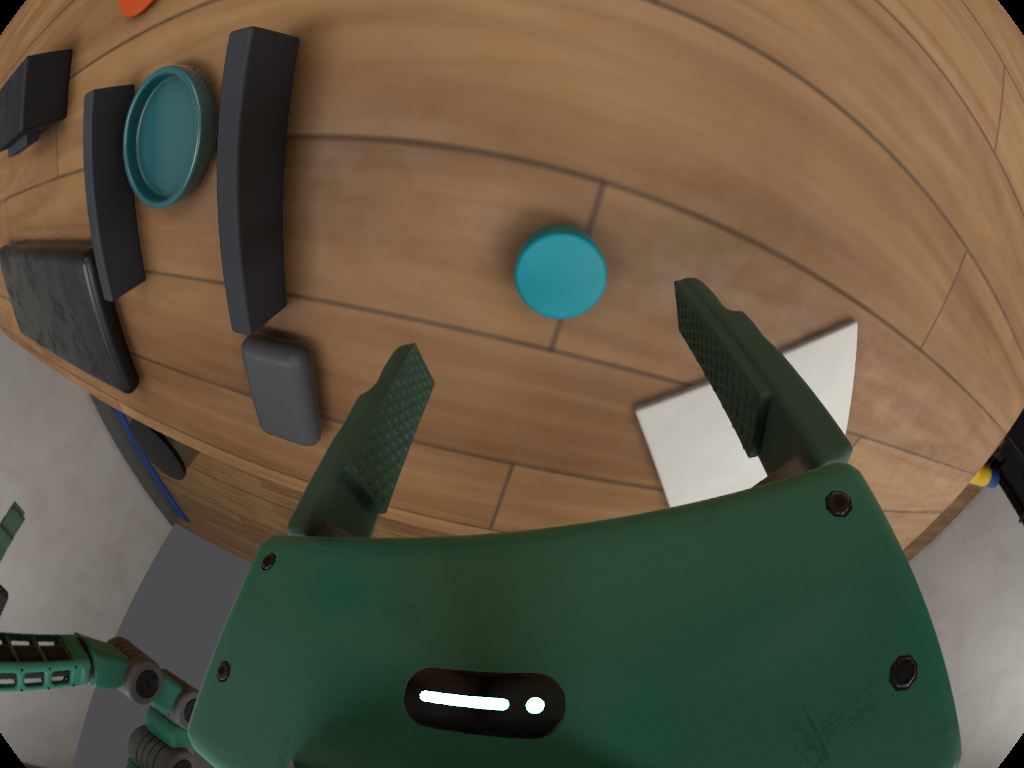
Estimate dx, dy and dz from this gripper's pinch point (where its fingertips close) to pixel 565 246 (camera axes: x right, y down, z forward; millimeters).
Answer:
(15, -54, 43)

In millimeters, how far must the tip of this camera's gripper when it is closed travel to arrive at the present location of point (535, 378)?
130

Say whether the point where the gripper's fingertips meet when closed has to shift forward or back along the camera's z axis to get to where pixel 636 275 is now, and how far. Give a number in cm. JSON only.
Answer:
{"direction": "forward", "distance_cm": 7.6}

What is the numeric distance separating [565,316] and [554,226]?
5.3 cm

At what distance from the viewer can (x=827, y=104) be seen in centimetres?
12.8

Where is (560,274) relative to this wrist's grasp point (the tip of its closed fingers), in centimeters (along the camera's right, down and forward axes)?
(1.3, -4.1, 5.3)

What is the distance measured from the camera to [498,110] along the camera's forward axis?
0.169 m

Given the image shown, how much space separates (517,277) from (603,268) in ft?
0.156

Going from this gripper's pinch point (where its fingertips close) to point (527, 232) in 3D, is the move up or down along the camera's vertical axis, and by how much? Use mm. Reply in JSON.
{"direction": "up", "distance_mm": 72}

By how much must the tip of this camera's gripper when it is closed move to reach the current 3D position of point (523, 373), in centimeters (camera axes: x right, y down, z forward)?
(-0.5, 1.2, 12.7)

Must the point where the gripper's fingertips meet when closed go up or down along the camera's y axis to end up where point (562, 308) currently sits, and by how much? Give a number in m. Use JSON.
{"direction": "up", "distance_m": 0.024}

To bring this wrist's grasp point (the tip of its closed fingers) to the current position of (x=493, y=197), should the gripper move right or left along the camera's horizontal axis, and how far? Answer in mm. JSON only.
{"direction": "left", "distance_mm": 24}

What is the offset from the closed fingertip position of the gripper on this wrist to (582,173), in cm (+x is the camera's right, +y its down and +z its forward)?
(2.7, -10.1, 4.3)

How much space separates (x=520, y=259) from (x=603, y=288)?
0.049m

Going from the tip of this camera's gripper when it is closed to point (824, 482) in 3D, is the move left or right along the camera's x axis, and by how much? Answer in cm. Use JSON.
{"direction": "right", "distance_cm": 2.9}

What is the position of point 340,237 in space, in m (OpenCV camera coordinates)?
(-0.115, -0.098, 0.218)

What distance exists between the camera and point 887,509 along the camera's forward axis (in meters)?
0.368

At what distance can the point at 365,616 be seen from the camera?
1.70 inches

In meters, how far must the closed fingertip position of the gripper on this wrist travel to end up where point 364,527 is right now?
0.095

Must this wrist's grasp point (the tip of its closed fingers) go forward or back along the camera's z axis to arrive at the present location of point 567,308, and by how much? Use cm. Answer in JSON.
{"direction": "forward", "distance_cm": 6.4}
